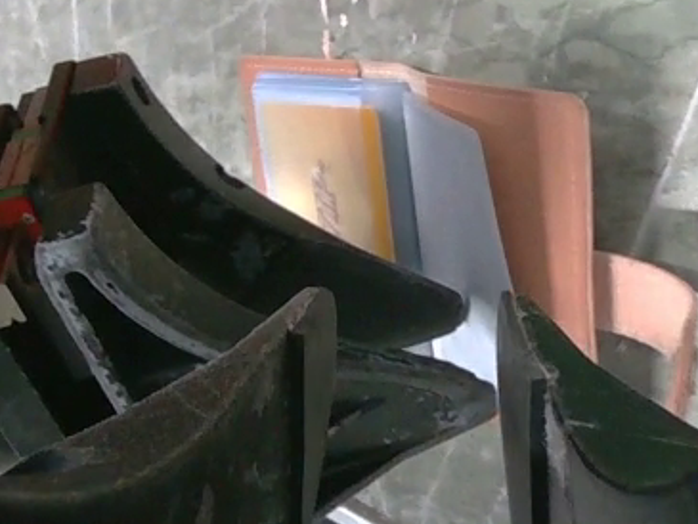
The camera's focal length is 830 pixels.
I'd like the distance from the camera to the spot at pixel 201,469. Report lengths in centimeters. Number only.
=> 7.7
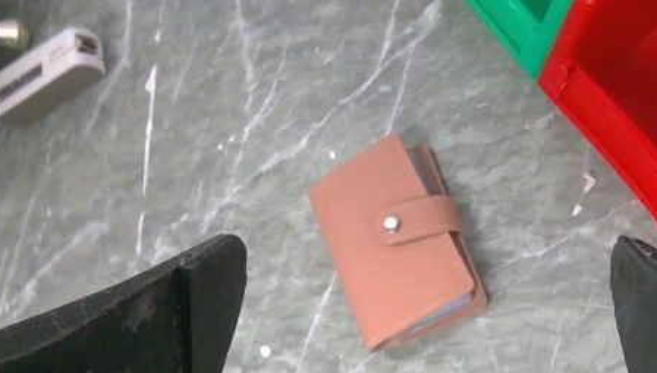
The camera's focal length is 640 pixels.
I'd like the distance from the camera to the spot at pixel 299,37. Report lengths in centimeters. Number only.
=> 44.8
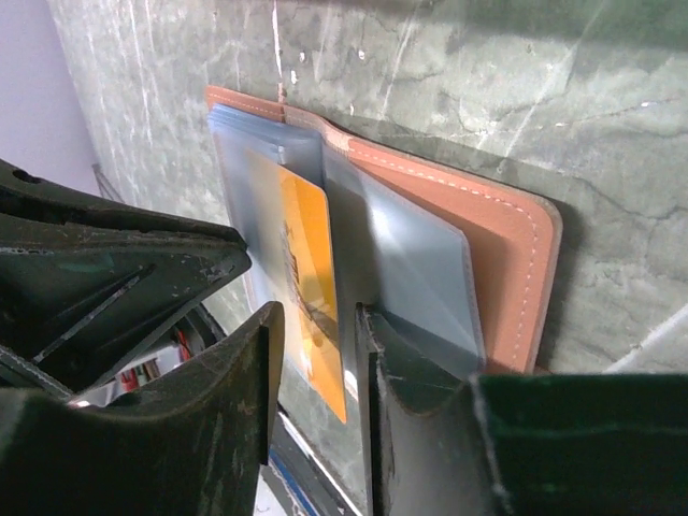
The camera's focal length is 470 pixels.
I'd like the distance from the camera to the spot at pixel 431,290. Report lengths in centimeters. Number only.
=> 11.4
